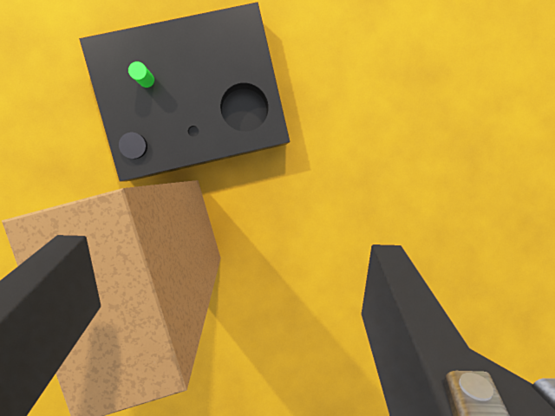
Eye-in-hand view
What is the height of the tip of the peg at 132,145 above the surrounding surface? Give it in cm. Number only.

0.7

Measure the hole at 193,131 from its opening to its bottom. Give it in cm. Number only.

0.6

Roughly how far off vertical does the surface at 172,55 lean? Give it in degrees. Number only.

90

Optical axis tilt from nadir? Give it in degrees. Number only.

7

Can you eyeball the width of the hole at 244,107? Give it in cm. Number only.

4.2

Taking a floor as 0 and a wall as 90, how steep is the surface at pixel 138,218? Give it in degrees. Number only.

90

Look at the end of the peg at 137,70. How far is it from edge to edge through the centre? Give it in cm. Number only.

1.3

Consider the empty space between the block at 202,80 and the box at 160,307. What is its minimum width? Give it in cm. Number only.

1.4

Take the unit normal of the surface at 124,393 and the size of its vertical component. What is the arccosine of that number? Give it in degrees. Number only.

0

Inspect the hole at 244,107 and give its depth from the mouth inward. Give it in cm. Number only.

2.3

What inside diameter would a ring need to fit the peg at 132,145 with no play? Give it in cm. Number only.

2.2

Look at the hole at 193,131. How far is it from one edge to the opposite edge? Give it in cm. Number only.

0.9

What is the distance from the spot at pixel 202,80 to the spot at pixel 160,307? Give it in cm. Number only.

23.4

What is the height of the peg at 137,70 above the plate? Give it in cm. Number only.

2.7

